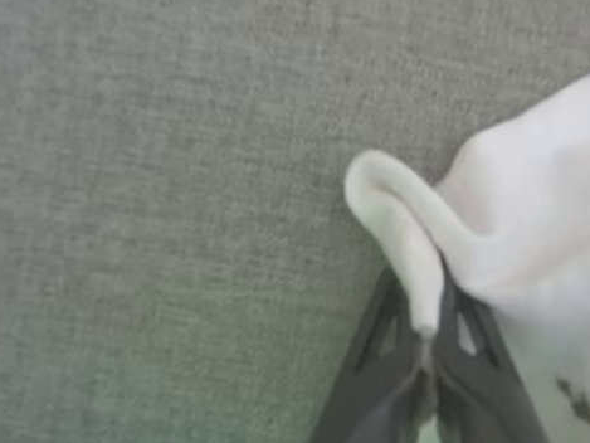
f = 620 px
What's the depth of the surface at (x=521, y=268) in this frame? (Unit: meters) Answer in a sentence. It's roughly 0.098 m from the lens.
Compute the depth of the surface at (x=388, y=170) in camera coordinates. (Unit: meters) Tell me briefly. 0.102 m, roughly.
Camera-to-surface at (x=320, y=297) range? (Unit: meters) Tell me briefly. Roughly 0.104 m.
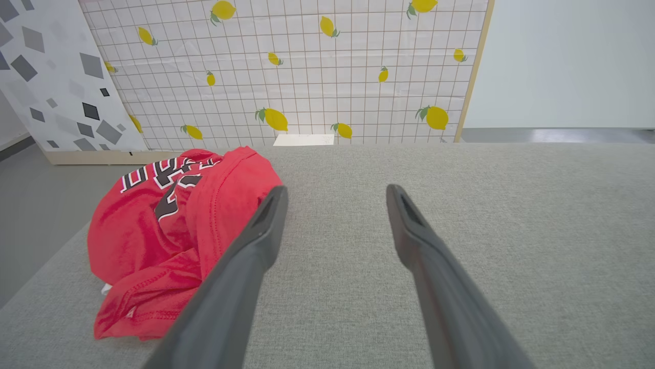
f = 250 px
What's the depth of the surface at (x=484, y=200) in this frame? (Unit: meters) Answer in a sentence. It's roughly 0.289 m from the lens.
Compute the depth of the surface at (x=530, y=243) in camera coordinates. (Unit: meters) Tell me briefly. 0.237 m, roughly.
Camera-to-surface at (x=564, y=341) range? (Unit: meters) Tell me briefly. Roughly 0.168 m.
